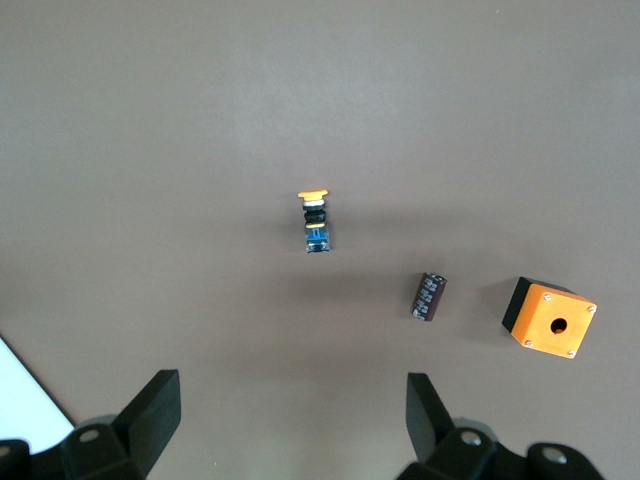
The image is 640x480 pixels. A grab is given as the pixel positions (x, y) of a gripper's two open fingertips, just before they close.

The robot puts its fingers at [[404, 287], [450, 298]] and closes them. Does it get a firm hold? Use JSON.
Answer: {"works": true}

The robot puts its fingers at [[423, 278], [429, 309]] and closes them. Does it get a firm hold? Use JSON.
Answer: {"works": false, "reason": "too_narrow"}

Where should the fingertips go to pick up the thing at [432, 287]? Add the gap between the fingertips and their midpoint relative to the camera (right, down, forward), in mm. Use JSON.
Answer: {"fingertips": [[411, 289], [442, 298]], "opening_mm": 47, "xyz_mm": [146, 74, 541]}

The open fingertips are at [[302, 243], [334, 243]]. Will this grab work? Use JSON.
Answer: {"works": true}

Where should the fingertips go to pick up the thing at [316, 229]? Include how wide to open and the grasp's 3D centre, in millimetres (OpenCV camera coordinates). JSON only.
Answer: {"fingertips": [[298, 220], [333, 218]], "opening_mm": 47, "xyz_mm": [-9, -30, 520]}

